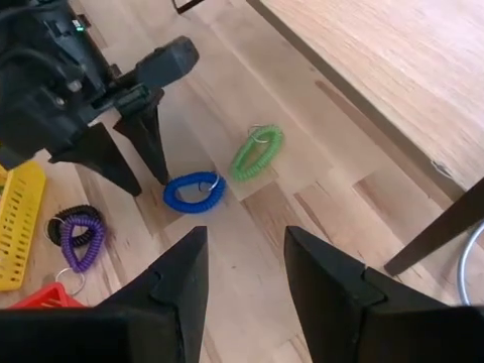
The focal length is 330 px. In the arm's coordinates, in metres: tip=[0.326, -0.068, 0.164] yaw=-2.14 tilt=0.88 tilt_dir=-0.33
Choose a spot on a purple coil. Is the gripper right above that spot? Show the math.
Purple coil: at (77, 221)
Where the gripper would land: (294, 305)
Error right in the image ≈ -0.193 m
Error up in the image ≈ 0.077 m
Image right, in the arm's axes = (cos(yaw), sin(yaw)) = (cos(-2.14), sin(-2.14)) = (-0.539, -0.842)
Image up, in the arm's axes = (-sin(yaw), cos(yaw)) = (0.842, -0.539)
Move = error right * image right + error up * image up = -0.193 * (-0.539, -0.842) + 0.077 * (0.842, -0.539) = (0.169, 0.121) m
Goal = tip + move = (0.326, -0.068) + (0.169, 0.121) = (0.495, 0.053) m
Length of the move = sqrt(0.169^2 + 0.121^2) = 0.208 m
Lined up (within 0.02 m)? 0.208 >= 0.02, so no
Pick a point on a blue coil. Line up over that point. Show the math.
Blue coil: at (205, 176)
Where the gripper would land: (294, 305)
Error right in the image ≈ -0.072 m
Error up in the image ≈ 0.118 m
Image right, in the arm's axes = (cos(yaw), sin(yaw)) = (cos(-2.14), sin(-2.14)) = (-0.539, -0.842)
Image up, in the arm's axes = (-sin(yaw), cos(yaw)) = (0.842, -0.539)
Move = error right * image right + error up * image up = -0.072 * (-0.539, -0.842) + 0.118 * (0.842, -0.539) = (0.138, -0.003) m
Goal = tip + move = (0.326, -0.068) + (0.138, -0.003) = (0.464, -0.071) m
Length of the move = sqrt(0.138^2 + (-0.003)^2) = 0.138 m
Lined up before the move (within 0.02 m)? 0.138 >= 0.02, so no
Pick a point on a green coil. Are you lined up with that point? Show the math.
Green coil: at (267, 132)
Where the gripper would land: (294, 305)
Error right in the image ≈ -0.009 m
Error up in the image ≈ 0.161 m
Image right, in the arm's axes = (cos(yaw), sin(yaw)) = (cos(-2.14), sin(-2.14)) = (-0.539, -0.842)
Image up, in the arm's axes = (-sin(yaw), cos(yaw)) = (0.842, -0.539)
Move = error right * image right + error up * image up = -0.009 * (-0.539, -0.842) + 0.161 * (0.842, -0.539) = (0.140, -0.079) m
Goal = tip + move = (0.326, -0.068) + (0.140, -0.079) = (0.466, -0.147) m
Length of the move = sqrt(0.140^2 + (-0.079)^2) = 0.161 m
Lined up (within 0.02 m)? 0.161 >= 0.02, so no
